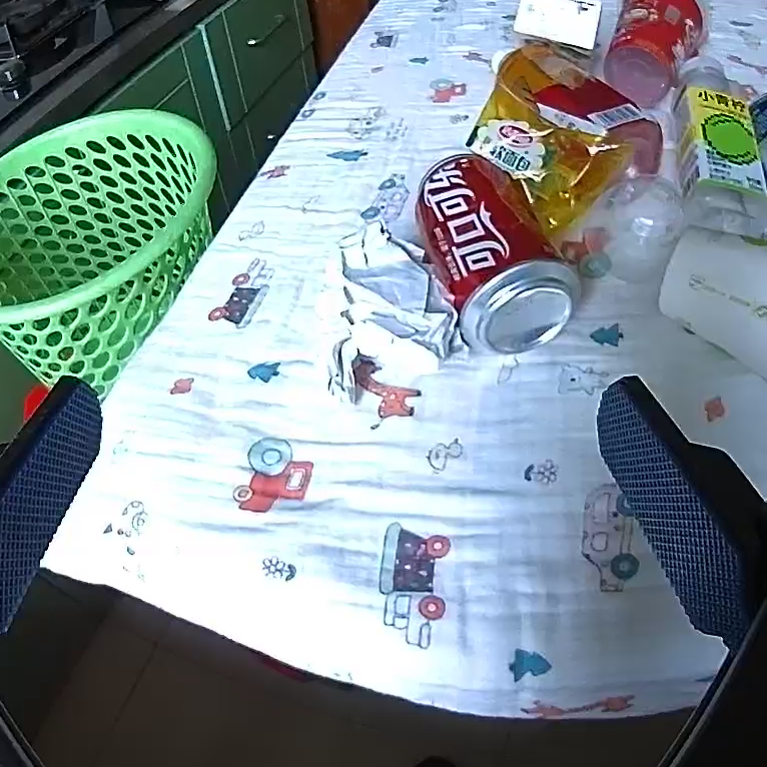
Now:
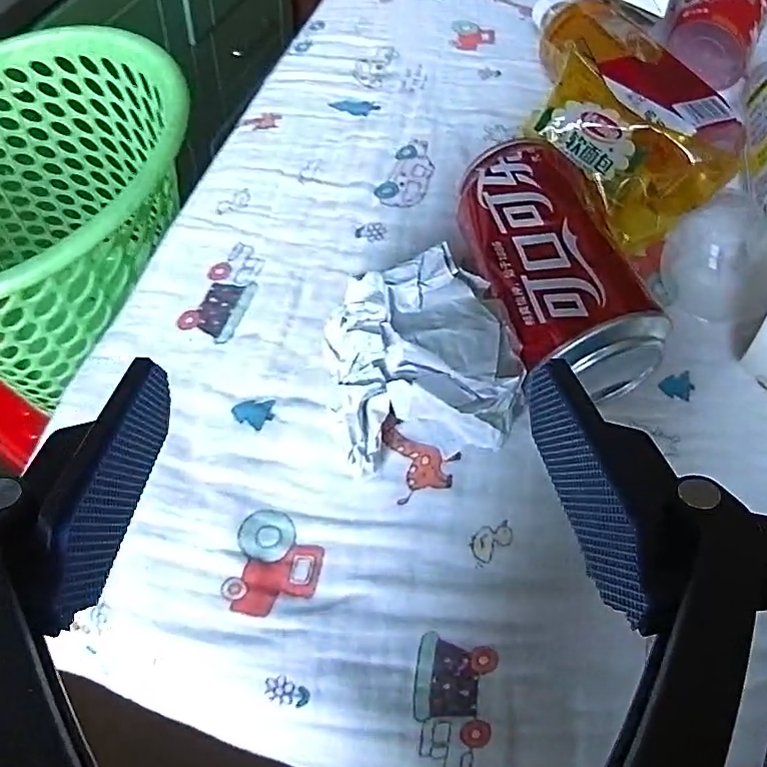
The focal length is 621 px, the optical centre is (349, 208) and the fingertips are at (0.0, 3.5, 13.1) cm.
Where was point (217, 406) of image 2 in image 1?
[236, 369]
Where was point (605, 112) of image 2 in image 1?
[517, 124]
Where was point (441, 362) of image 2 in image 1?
[386, 304]
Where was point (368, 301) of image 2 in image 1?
[334, 269]
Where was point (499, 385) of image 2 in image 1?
[430, 319]
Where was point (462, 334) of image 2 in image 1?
[397, 281]
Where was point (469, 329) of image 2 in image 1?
[402, 278]
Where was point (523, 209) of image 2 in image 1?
[454, 201]
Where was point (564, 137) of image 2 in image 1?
[488, 148]
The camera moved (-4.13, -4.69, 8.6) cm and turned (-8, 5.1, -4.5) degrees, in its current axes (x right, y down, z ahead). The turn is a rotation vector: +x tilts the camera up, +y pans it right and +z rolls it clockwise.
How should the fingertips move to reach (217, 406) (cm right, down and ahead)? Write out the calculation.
Match in image 1: (236, 369)
Lens distortion: small
With the camera's turn undone = (236, 369) rotated by (8, -5.1, 4.5) degrees = (172, 270)
Disparity in y = 270 - 406 = -136 px
Pixels from centre = 270 - 208 = 62 px
Depth = (focal length · move down - pixels from centre · move ahead) / disparity = (621 · (-4.69) - 62 · 8.6) / (-136) = (-2912.49 - 533.2) / (-136) = -3445.69 / (-136) = 25.3 cm
Right of the camera ≈ -5.7 cm
Down from the camera ≈ 8.5 cm
Offset = (right, down, depth) - fingertips = (-5.7, 8.5, 25.3) - (0.0, 3.5, 13.1) = (-5.7, 5.0, 12.2) cm
Between the fingers? no
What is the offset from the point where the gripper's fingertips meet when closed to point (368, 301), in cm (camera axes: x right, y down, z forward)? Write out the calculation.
Match in image 1: (334, 269)
Lens distortion: small
With the camera's turn undone = (334, 269) rotated by (8, -5.1, 4.5) degrees = (277, 179)
Disparity in y = 179 - 301 = -122 px
Pixels from centre = 179 - 208 = -29 px
Depth = (focal length · move down - pixels from centre · move ahead) / disparity = (621 · (-4.69) - (-29) · 8.6) / (-122) = (-2912.49 - (-249.4)) / (-122) = -2663.09 / (-122) = 21.8 cm
Right of the camera = (x - centre x) · depth / focal length = (368 - 349) · 21.8 / 621 = 0.7 cm
Down from the camera = (y - centre y) · depth / focal length = (301 - 208) · 21.8 / 621 = 3.3 cm
Offset = (right, down, depth) - fingertips = (0.7, 3.3, 21.8) - (0.0, 3.5, 13.1) = (0.7, -0.2, 8.7) cm
Between the fingers? no
